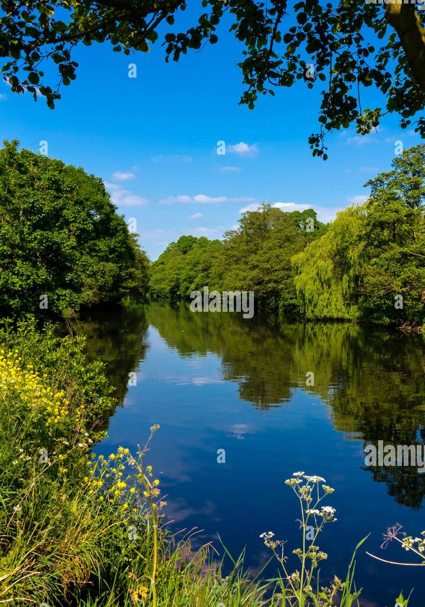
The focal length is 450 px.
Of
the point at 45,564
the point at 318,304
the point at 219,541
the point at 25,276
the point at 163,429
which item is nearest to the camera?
the point at 45,564

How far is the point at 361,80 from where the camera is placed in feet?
19.2

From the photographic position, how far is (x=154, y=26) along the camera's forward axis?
14.4 feet

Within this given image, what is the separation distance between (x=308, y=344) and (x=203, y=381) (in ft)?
44.8

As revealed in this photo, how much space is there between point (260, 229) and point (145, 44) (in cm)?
6695

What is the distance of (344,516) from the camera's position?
28.8 feet

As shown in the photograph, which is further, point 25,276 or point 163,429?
point 25,276

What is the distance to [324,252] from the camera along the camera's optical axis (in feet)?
158

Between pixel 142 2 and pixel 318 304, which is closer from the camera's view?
pixel 142 2

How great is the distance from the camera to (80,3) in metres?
4.67

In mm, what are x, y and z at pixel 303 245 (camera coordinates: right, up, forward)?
(12391, 7817, 62135)

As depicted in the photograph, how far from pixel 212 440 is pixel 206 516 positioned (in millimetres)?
4811

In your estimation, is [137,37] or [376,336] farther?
[376,336]

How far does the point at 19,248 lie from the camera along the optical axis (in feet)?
75.5

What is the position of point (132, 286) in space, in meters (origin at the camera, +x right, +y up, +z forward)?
(-11.67, 2.35, 67.04)

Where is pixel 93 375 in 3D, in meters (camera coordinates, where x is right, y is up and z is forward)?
(-3.56, -2.17, 13.59)

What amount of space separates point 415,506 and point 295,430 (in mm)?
5247

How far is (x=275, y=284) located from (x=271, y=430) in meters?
47.8

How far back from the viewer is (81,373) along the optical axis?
1304 cm

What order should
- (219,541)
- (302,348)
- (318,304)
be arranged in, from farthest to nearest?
(318,304) > (302,348) > (219,541)

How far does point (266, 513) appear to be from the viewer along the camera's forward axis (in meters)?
8.87

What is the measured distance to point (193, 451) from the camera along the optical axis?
12677 millimetres

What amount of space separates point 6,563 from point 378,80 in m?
6.52
